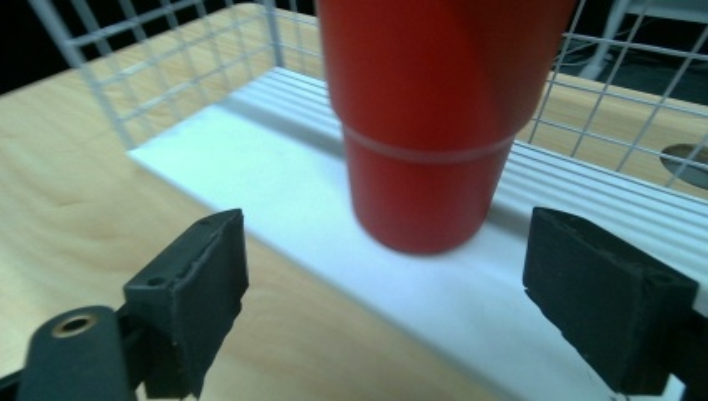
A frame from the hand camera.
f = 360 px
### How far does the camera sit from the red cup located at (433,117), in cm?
11.9 cm

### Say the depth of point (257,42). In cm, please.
42.7 cm

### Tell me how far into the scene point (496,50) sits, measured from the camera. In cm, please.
10.4 cm

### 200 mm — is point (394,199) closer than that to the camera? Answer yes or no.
Yes

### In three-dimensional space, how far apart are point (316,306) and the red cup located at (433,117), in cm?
11.4 cm

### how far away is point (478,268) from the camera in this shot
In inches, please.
7.2 in

